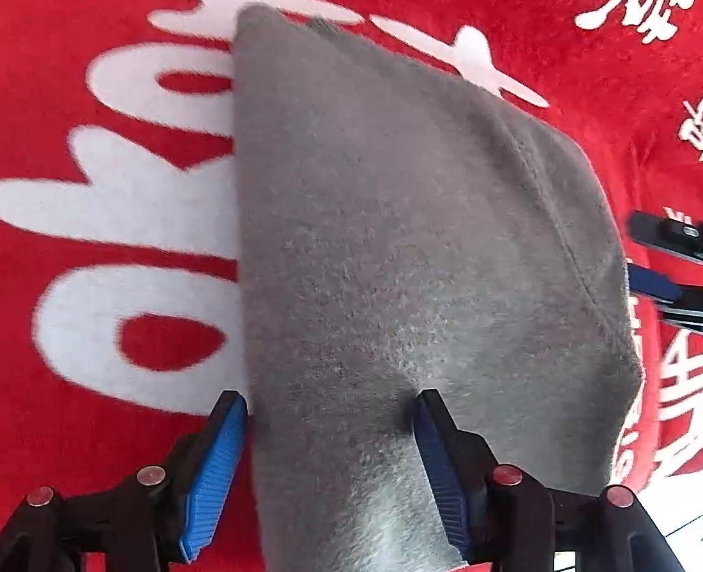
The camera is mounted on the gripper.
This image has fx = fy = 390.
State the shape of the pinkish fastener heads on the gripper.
The fastener heads are round.
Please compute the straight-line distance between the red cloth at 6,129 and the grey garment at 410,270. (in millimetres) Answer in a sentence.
A straight line from the red cloth at 6,129 to the grey garment at 410,270 would be 219mm long.
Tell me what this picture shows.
A black gripper with blue finger pads is positioned at a folded grey fabric item lying on a red cloth with white lettering, with part of another black and blue gripper at the right.
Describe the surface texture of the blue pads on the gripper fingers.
Fine parallel ridges
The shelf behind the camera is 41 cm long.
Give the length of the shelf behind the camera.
The shelf is 41 cm long.
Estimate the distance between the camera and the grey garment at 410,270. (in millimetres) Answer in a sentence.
The distance from the camera to the grey garment at 410,270 is 141mm.
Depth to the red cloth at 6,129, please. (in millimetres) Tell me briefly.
The depth of the red cloth at 6,129 is 138mm.
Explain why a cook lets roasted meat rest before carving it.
Resting lets the meat hold on to more of its juices when it is cut.
